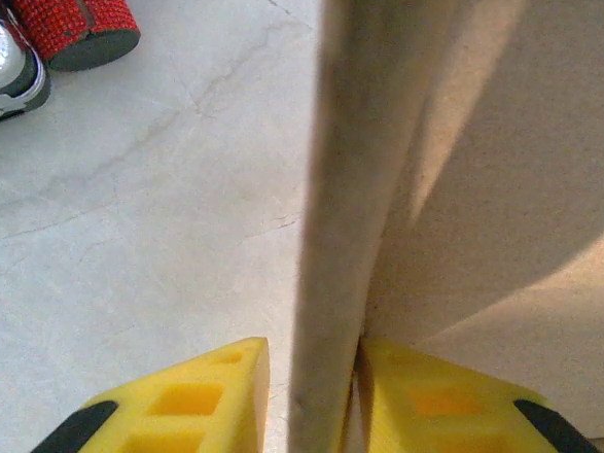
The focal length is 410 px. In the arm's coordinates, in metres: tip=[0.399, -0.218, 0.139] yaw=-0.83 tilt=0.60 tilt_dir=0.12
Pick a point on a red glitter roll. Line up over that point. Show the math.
Red glitter roll: at (77, 21)
Going straight down, the gripper lands at: (225, 284)
Error right in the image ≈ -0.059 m
Error up in the image ≈ 0.103 m
Image right, in the arm's axes = (cos(yaw), sin(yaw)) = (cos(-0.83), sin(-0.83)) = (0.675, -0.738)
Image up, in the arm's axes = (-sin(yaw), cos(yaw)) = (0.738, 0.675)
Move = error right × image right + error up × image up = -0.059 × (0.675, -0.738) + 0.103 × (0.738, 0.675) = (0.036, 0.113) m
Target = tip + move = (0.399, -0.218) + (0.036, 0.113) = (0.435, -0.105) m
Distance to move = √(0.036² + 0.113²) = 0.119 m
Lined up before moving (within 0.02 m)? 0.119 ≥ 0.02, so no
